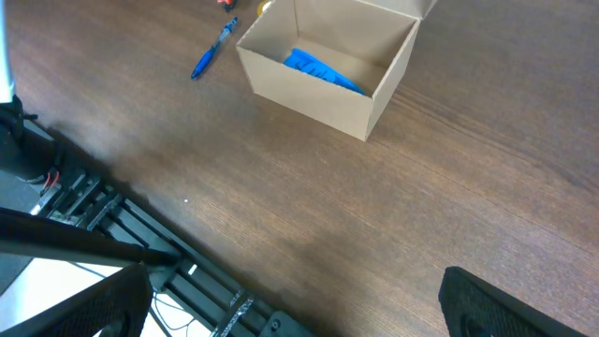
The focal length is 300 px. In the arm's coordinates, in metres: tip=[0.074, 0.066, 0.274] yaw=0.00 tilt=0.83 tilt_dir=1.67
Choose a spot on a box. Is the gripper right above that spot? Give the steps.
Box: at (357, 33)
Going straight down, the gripper lands at: (323, 291)
Gap right in the image ≈ 0.062 m
Gap up in the image ≈ 0.352 m
Image right, in the arm's axes = (cos(yaw), sin(yaw)) = (cos(0.00), sin(0.00)) = (1.000, 0.000)
Image up, in the arm's axes = (-sin(yaw), cos(yaw)) = (0.000, 1.000)
Move = gap right · image right + gap up · image up = 0.062 · (1.000, 0.000) + 0.352 · (0.000, 1.000) = (0.062, 0.352) m
Target = tip + move = (0.074, 0.066) + (0.062, 0.352) = (0.136, 0.418) m
Distance to move = √(0.062² + 0.352²) = 0.357 m
Lined up (within 0.02 m)? 0.357 ≥ 0.02, so no
